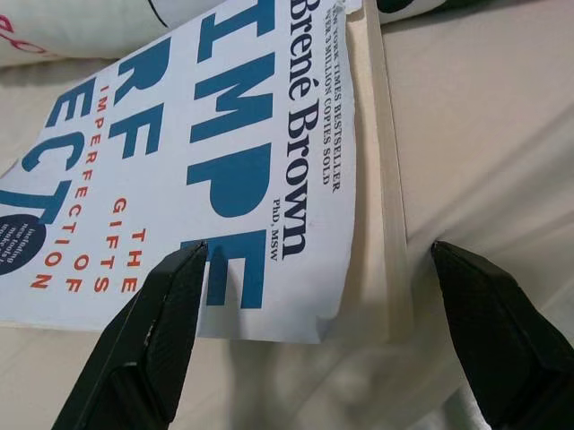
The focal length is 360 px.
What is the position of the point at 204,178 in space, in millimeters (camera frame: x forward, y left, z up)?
(129, 29, 11)

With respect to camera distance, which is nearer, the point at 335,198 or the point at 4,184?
the point at 335,198

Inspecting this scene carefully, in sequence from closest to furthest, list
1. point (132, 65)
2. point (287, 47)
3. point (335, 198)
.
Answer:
point (335, 198), point (287, 47), point (132, 65)

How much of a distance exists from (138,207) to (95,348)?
0.268ft

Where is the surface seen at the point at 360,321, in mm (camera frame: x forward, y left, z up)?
(94, -19, -29)

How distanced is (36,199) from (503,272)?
0.198 m

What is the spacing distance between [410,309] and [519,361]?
0.035 metres

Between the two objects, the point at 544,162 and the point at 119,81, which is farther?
the point at 119,81

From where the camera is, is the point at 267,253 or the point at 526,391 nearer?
the point at 526,391

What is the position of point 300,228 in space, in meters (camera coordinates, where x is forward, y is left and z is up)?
(0.101, -0.003, -0.005)

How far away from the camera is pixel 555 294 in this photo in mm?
101

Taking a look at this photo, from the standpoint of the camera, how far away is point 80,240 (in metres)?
0.151

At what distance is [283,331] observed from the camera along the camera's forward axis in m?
0.094

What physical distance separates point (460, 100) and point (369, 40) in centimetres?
3.6

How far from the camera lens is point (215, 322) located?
0.108 metres

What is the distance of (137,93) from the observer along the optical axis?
0.172 meters

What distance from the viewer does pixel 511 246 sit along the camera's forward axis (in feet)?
0.346

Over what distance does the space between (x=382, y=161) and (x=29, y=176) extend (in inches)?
7.33

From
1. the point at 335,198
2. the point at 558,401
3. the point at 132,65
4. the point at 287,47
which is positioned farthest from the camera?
the point at 132,65

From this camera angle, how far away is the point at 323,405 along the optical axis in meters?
0.118

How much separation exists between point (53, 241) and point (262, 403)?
112mm

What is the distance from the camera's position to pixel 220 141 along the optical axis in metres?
0.131

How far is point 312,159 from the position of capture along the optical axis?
0.106 metres
